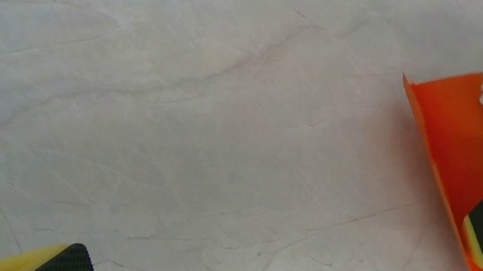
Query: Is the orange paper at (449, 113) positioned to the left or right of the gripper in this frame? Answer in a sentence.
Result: From the hand's current position, the orange paper at (449, 113) is to the right.
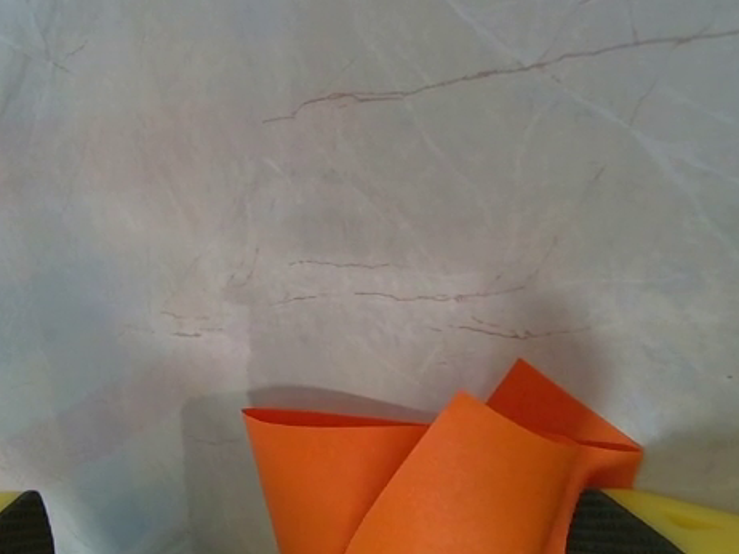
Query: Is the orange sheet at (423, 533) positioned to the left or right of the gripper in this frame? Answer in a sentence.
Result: From the hand's current position, the orange sheet at (423, 533) is to the right.
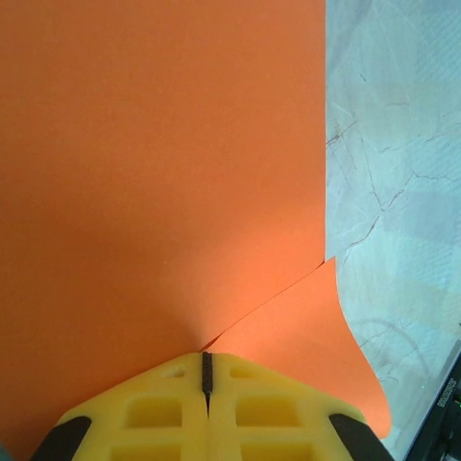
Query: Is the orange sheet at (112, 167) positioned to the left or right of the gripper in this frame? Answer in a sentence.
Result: From the hand's current position, the orange sheet at (112, 167) is to the left.
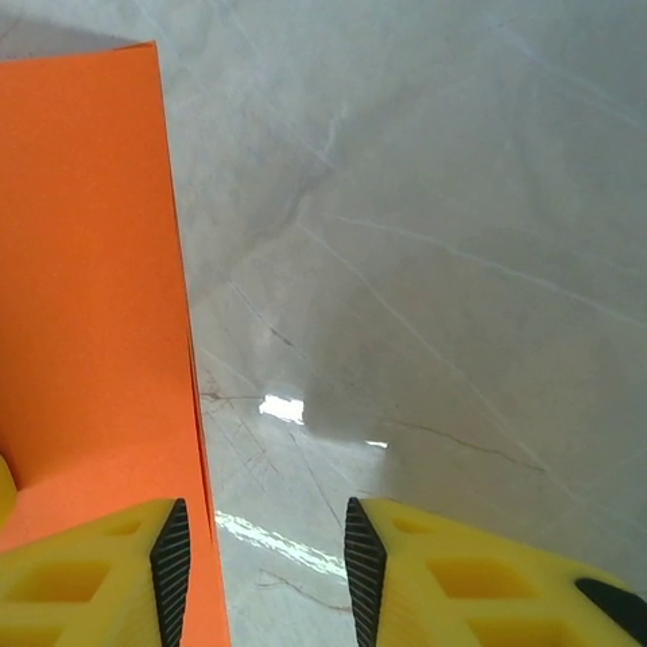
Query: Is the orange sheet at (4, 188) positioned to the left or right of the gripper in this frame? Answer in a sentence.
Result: From the hand's current position, the orange sheet at (4, 188) is to the left.
